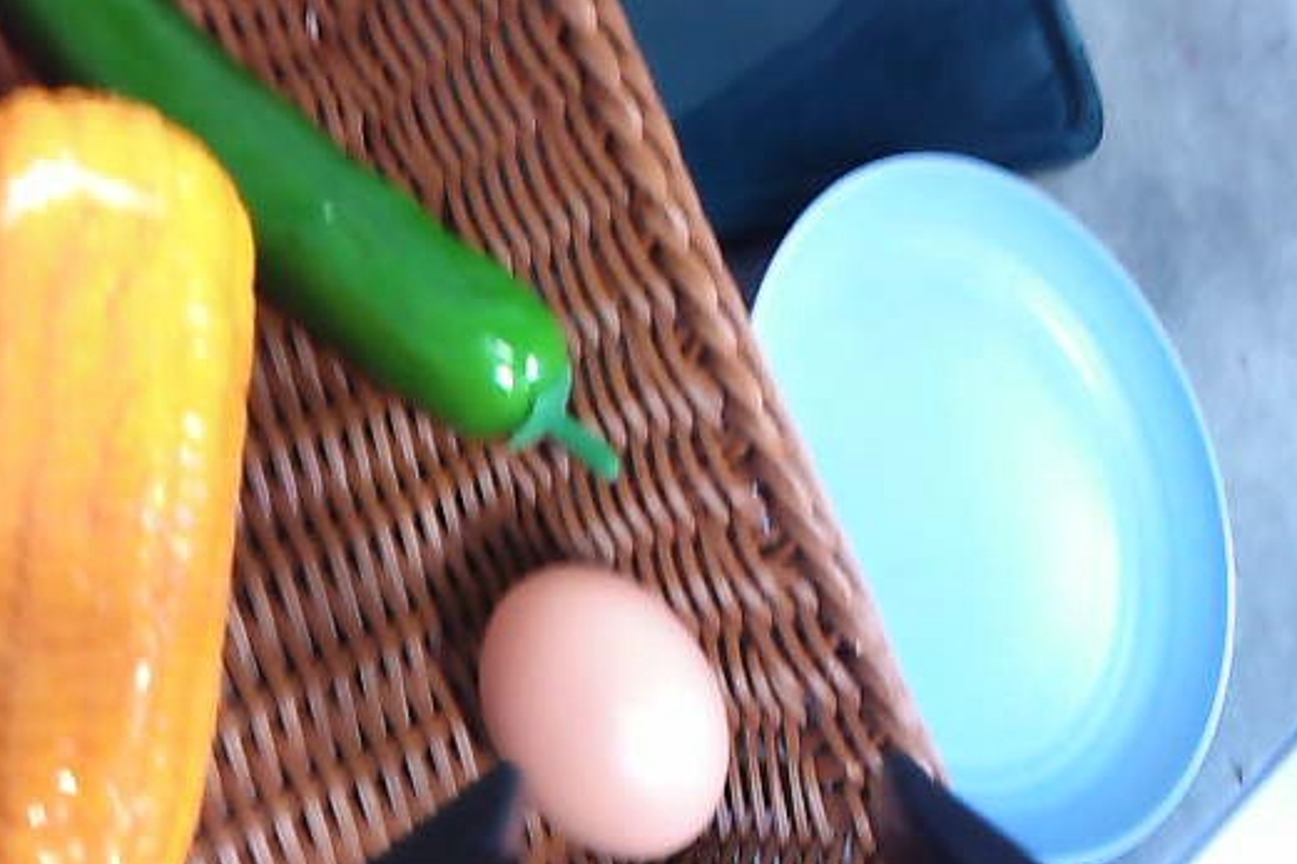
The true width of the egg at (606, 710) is 4.3 cm.
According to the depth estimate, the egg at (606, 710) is 21.0 cm from the camera.
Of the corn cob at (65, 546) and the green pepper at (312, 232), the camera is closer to the corn cob.
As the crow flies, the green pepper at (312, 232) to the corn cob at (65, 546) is 7.7 cm.
